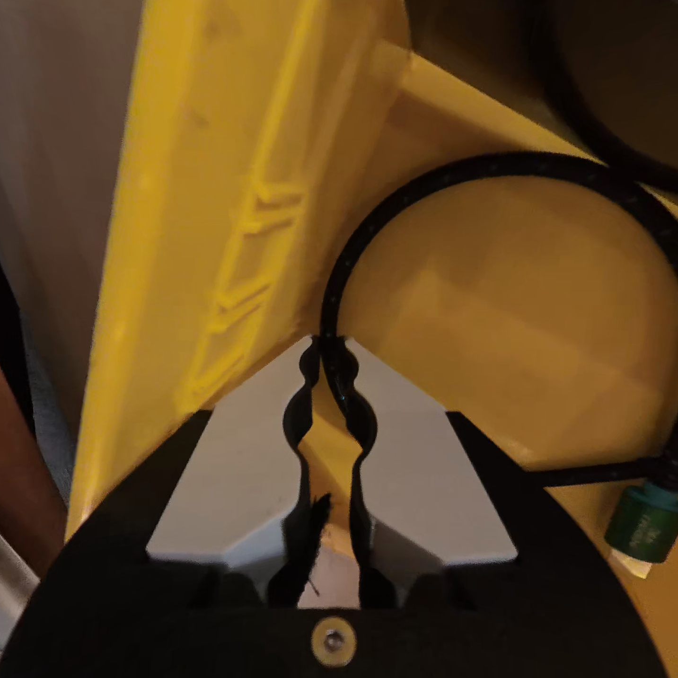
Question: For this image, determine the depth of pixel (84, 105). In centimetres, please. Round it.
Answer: 15 centimetres

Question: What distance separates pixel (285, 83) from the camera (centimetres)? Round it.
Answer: 7 centimetres

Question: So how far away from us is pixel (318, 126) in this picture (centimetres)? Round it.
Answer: 9 centimetres

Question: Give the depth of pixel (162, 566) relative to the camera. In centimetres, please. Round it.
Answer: 6 centimetres

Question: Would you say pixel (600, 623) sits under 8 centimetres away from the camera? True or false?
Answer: true

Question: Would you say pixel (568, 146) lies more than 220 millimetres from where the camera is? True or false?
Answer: false

